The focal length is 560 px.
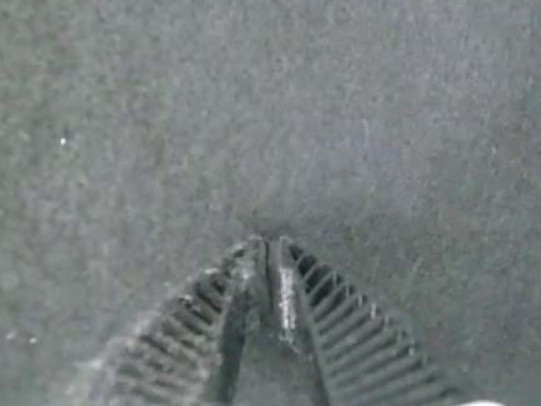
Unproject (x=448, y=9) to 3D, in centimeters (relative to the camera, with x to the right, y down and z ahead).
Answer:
(3.9, -4.3, 12.1)

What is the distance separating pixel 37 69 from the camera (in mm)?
118

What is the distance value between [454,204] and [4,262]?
0.322ft

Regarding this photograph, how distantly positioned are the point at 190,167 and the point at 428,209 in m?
0.05

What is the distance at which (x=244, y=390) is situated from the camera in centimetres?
12.8

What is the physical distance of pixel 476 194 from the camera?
12.7 cm

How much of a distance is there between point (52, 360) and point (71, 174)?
40mm

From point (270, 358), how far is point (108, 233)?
0.04 m

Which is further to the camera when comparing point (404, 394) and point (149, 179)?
point (149, 179)

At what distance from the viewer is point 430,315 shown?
0.427 feet

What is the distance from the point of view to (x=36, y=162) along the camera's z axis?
0.12 meters

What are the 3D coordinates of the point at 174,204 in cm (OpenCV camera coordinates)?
(-2.0, 0.0, 12.3)

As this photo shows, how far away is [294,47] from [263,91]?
0.038 feet

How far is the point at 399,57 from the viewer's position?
0.401 feet

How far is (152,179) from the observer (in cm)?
12.2

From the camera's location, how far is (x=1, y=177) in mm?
121

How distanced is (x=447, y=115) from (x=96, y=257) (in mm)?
83

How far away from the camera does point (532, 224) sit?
129 millimetres

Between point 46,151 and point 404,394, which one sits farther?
point 46,151

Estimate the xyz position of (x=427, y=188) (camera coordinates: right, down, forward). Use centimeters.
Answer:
(3.6, -0.3, 12.6)

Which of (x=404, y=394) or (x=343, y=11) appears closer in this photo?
(x=404, y=394)
